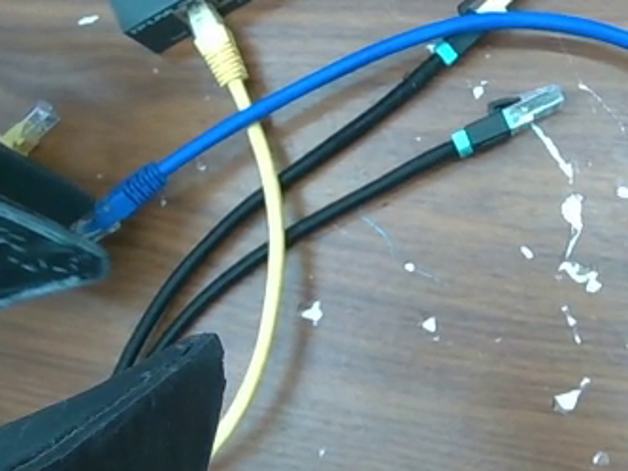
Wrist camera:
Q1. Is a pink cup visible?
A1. no

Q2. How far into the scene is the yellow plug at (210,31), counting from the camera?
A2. Looks like 11.9 inches.

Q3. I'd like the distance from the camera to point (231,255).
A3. Looks like 12.1 inches.

